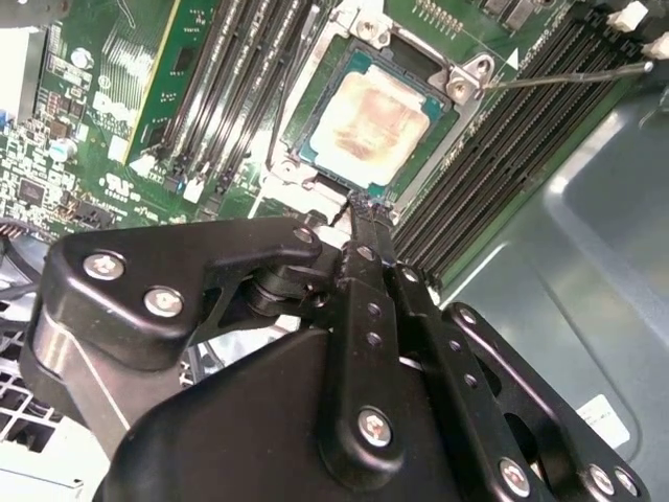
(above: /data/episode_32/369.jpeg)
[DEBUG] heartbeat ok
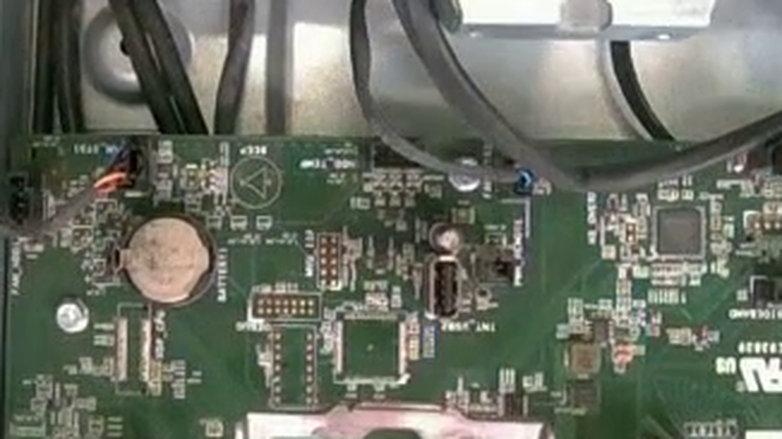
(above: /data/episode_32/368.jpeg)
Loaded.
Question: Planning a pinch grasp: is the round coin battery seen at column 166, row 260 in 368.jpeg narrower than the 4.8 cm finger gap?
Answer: yes

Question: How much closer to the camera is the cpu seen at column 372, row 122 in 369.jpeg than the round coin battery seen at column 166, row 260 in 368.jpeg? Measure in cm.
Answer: 4.4 cm

